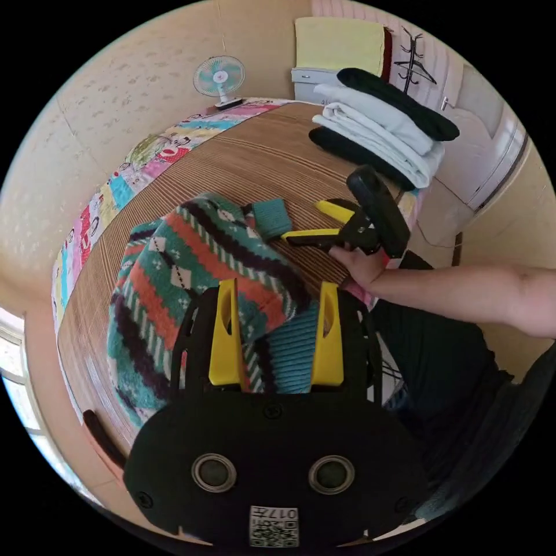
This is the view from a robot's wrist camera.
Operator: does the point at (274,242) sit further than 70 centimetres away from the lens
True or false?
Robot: False
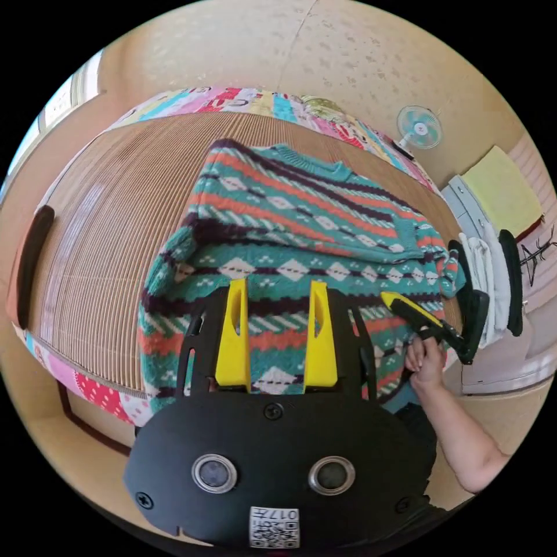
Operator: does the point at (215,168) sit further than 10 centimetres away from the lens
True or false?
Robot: True
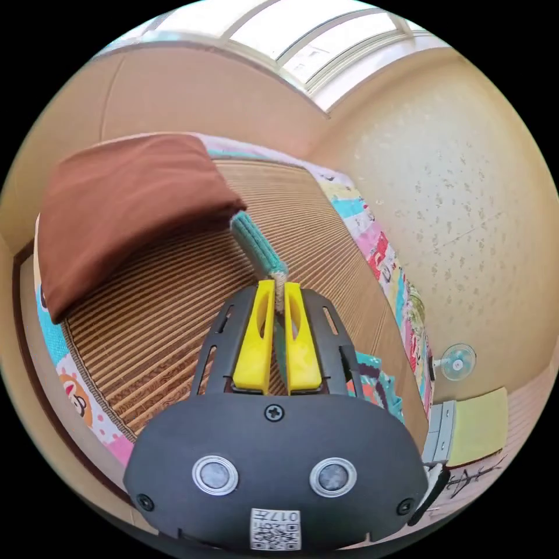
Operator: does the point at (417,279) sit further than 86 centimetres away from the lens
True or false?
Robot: True
